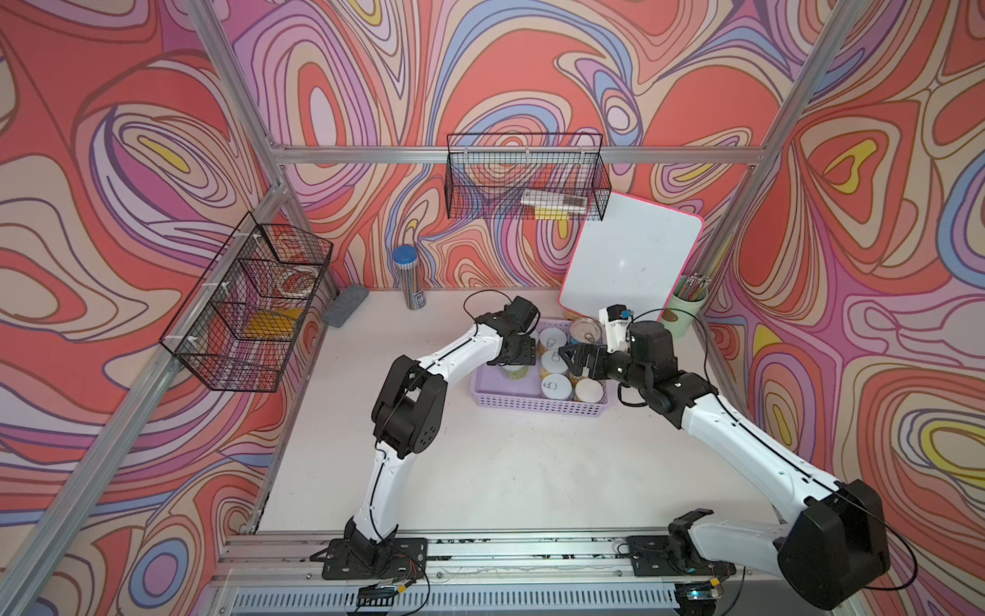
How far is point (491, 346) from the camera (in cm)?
67.4
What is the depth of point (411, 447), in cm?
55.6
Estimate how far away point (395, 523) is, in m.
0.663
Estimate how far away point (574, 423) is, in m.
0.942
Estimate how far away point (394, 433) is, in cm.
58.2
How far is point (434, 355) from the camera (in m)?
0.607
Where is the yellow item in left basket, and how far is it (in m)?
(270, 324), 0.728 m
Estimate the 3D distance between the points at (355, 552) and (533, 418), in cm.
47.3
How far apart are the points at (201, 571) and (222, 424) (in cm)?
27.0
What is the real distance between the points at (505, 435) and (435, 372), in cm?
41.9
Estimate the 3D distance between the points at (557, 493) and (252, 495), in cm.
69.6
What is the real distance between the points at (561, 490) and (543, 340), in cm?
37.8
